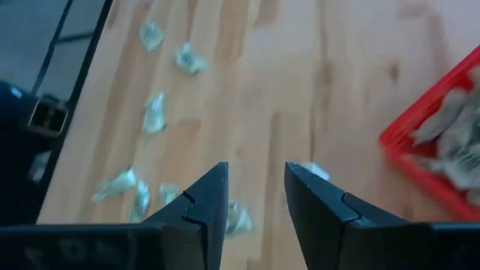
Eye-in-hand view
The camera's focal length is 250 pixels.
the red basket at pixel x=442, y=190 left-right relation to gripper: right
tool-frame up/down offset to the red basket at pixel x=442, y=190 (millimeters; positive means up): -38
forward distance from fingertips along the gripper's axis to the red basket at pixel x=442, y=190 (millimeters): 44
